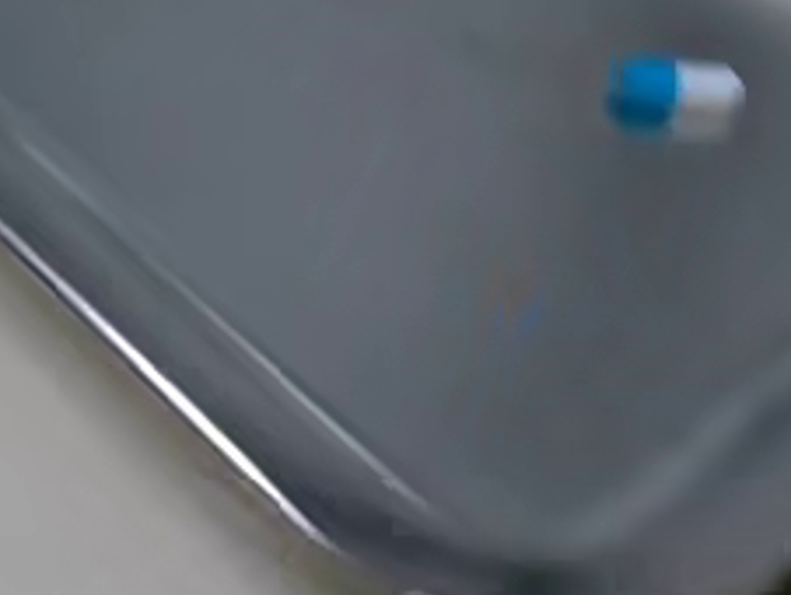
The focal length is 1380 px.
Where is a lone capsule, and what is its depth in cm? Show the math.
Location: (677, 96)
Edge pixels: (607, 98), (743, 98)
Size in pixels = 743 - 607 = 136 px
Real size ≈ 2.6 cm
Depth = focal length * real size / size in pixels = 1380 * 2.6 / 136 = 26.4 cm
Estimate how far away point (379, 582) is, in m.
0.18
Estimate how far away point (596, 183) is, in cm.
24.9
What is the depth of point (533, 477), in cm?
21.2
